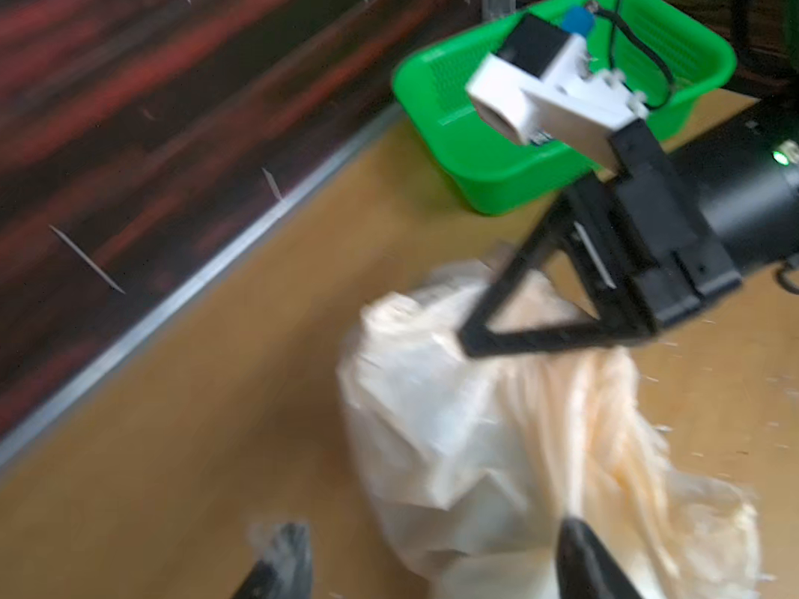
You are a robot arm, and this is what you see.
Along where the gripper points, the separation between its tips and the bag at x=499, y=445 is 9cm.
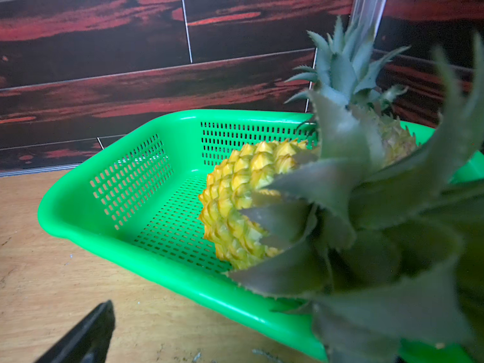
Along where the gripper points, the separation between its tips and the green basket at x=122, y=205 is 18cm.
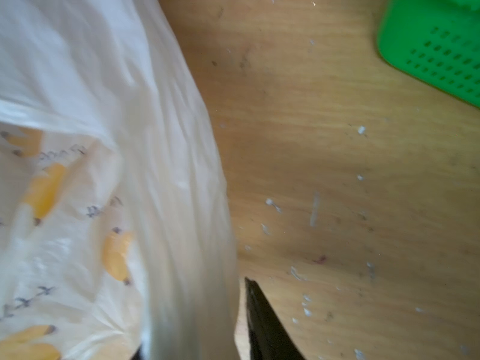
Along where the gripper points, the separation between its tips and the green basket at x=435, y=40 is 13cm.
